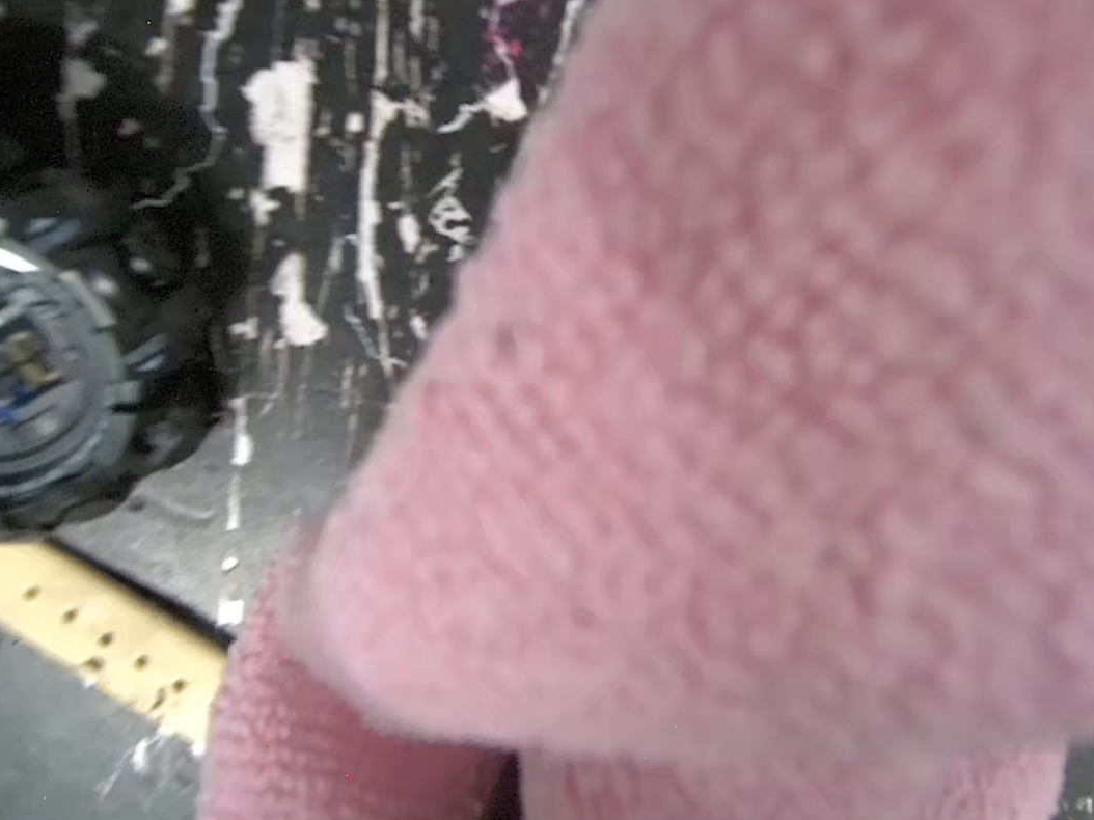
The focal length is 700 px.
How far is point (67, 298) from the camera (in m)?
0.10
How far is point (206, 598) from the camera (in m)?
0.12
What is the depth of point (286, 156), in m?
0.12
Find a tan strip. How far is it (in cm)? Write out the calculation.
Location: (31, 586)
Edge pixels: (53, 658), (105, 575)
Apparent size = √((105 - 53)² + (658 - 575)²) = 98 px
True size ≈ 1.5 cm
Depth = focal length × true size / apparent size = 700 × 1.5 / 98 = 10.7 cm
